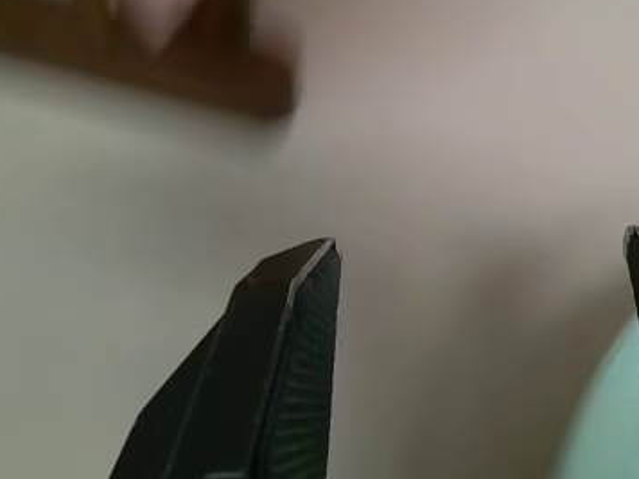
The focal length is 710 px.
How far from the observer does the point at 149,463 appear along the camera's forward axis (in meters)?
0.06

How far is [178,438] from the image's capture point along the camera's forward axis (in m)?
0.07

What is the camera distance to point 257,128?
0.20 m

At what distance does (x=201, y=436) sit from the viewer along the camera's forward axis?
64 mm

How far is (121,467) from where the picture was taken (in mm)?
65

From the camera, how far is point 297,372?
7.4 cm

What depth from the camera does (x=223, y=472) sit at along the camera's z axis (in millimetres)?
61

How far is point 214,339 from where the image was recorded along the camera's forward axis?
73 mm
